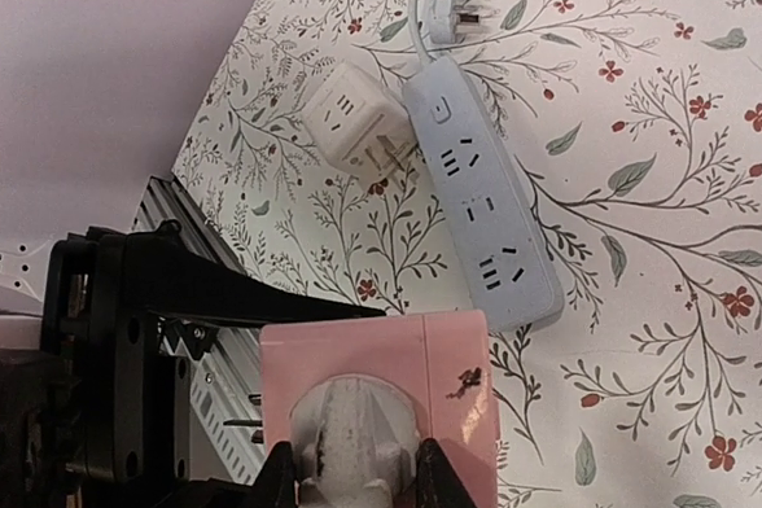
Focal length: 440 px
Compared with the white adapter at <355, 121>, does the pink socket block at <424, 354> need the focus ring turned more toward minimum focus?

Yes.

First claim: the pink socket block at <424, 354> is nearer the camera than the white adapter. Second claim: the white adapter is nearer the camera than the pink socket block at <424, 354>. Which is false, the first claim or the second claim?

The second claim.

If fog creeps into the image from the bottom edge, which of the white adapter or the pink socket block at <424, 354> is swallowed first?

The pink socket block.

